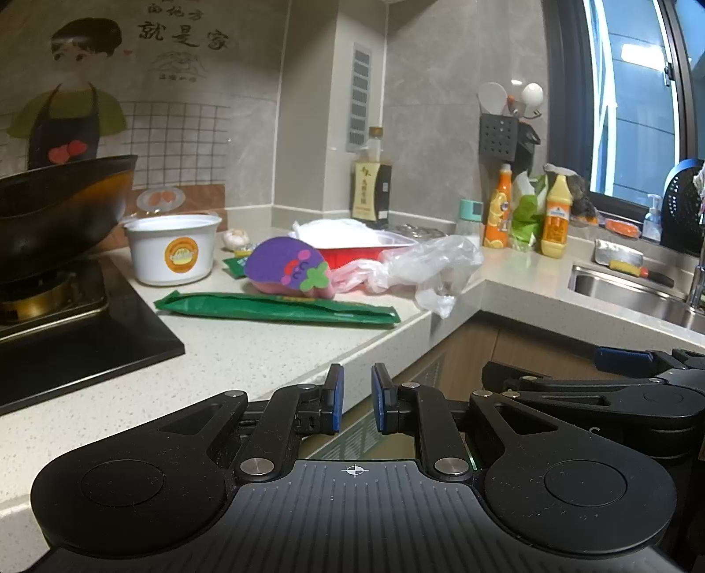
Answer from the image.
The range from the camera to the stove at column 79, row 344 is 21.3 cm.
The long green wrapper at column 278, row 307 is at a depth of 32.4 cm.
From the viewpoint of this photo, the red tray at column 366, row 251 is 41.8 cm away.
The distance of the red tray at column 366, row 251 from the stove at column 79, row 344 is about 34.3 cm.
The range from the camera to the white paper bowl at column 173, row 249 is 36.0 cm.
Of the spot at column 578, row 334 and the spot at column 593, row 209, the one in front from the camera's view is the spot at column 578, row 334.
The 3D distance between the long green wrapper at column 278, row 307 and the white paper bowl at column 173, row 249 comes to 16.5 cm.
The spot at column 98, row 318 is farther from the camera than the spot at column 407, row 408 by 15.8 cm.
